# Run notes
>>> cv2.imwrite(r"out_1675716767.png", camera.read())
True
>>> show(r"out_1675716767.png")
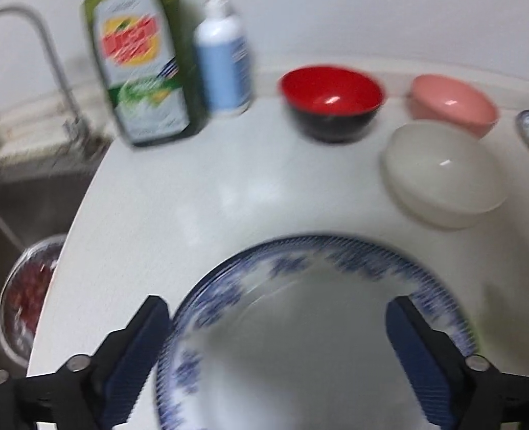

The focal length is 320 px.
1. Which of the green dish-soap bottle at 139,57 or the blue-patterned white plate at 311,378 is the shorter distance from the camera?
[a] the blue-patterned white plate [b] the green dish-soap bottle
a
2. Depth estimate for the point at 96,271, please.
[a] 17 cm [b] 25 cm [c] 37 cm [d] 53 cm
b
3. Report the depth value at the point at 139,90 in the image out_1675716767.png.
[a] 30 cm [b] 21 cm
a
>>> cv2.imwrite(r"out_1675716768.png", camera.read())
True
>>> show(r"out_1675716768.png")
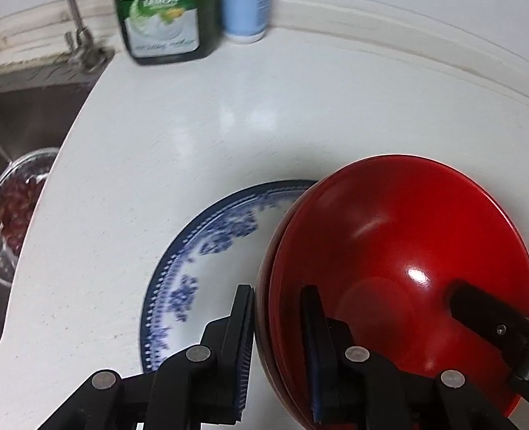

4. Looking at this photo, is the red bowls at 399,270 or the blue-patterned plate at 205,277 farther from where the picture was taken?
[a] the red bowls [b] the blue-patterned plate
b
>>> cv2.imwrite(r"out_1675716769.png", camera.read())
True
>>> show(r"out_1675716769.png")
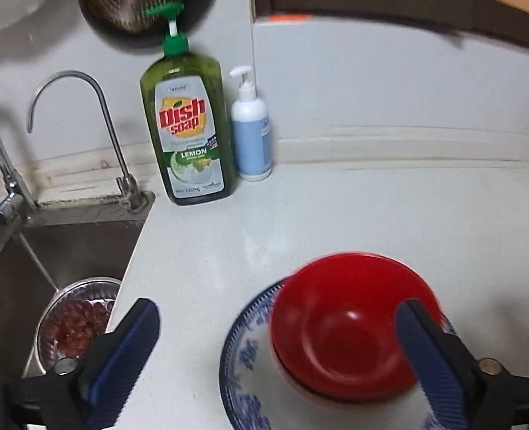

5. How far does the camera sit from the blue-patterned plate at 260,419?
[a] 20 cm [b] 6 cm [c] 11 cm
a
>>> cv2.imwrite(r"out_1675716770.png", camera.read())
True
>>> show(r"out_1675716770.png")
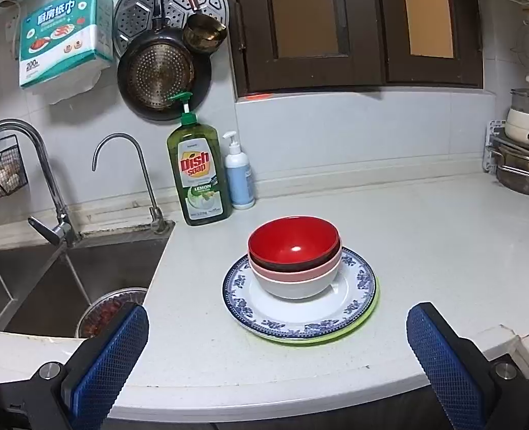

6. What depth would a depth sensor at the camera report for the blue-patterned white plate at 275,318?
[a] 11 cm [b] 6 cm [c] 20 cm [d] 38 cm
d
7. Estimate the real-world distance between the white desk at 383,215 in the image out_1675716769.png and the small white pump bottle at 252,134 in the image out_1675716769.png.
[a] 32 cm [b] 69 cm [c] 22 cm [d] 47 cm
c
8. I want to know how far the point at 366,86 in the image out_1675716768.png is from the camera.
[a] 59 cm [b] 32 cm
b
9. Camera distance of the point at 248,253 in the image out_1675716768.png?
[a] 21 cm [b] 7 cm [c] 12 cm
a
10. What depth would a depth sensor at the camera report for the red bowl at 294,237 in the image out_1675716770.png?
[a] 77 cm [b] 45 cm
b
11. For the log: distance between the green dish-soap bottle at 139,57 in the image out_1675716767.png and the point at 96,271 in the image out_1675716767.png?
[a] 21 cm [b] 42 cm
a
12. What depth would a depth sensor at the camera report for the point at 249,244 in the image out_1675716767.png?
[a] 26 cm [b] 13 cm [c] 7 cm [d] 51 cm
a
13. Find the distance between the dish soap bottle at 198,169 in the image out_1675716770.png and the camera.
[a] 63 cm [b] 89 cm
a
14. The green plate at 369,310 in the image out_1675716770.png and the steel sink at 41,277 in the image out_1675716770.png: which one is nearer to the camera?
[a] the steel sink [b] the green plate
b
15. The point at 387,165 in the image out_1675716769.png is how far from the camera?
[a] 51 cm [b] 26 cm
a
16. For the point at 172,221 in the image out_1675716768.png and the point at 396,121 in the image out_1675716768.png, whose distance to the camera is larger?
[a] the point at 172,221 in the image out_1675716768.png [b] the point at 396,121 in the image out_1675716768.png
b
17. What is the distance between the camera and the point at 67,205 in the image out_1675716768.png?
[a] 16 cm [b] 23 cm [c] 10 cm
b
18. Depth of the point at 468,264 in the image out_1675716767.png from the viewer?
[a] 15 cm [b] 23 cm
b
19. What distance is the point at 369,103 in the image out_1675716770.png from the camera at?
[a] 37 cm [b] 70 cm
b
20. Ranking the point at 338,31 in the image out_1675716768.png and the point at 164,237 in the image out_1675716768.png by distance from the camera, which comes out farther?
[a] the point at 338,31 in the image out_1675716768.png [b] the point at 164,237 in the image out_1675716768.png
a
